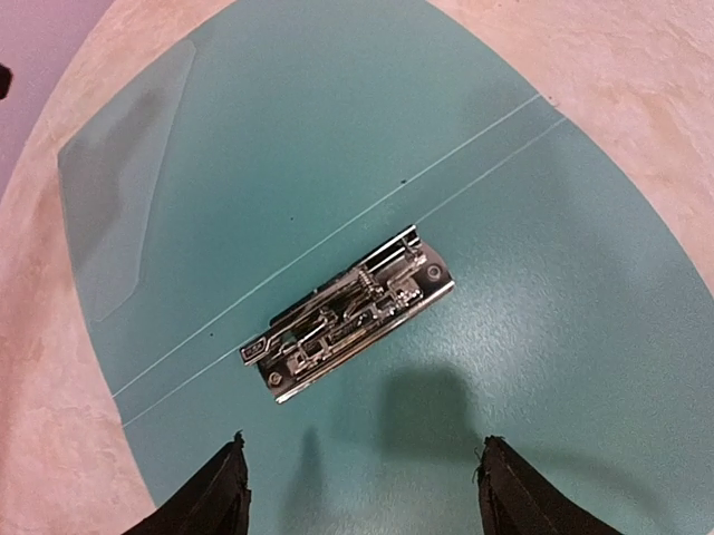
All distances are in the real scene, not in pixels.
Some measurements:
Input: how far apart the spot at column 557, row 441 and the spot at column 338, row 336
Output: Looks like 11.2 cm.
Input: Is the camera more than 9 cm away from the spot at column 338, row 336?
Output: Yes
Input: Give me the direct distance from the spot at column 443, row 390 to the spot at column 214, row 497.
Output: Around 11.2 cm.
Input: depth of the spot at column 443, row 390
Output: 15.8 cm.
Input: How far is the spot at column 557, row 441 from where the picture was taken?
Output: About 14.1 cm from the camera.
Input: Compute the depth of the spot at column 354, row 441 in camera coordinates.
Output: The spot at column 354, row 441 sits about 16.0 cm away.
